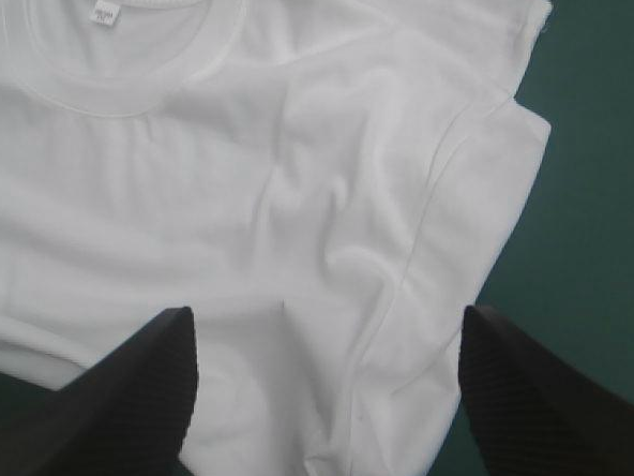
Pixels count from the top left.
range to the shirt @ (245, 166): 31 cm
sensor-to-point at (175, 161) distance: 32 cm
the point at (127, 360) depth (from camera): 10 cm
